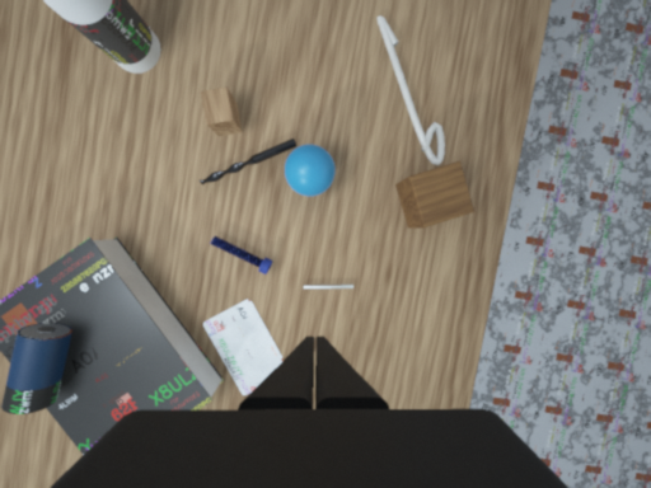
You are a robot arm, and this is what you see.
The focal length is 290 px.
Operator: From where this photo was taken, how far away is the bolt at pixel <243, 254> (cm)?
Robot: ~28.3 centimetres
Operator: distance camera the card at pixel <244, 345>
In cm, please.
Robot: ~29.7 centimetres
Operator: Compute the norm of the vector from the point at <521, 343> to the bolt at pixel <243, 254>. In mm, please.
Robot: ~1013 millimetres
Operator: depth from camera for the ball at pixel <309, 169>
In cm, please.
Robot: ~24.7 centimetres
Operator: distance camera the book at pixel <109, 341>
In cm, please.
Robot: ~25.8 centimetres
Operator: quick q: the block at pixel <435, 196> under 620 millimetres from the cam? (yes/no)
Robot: yes
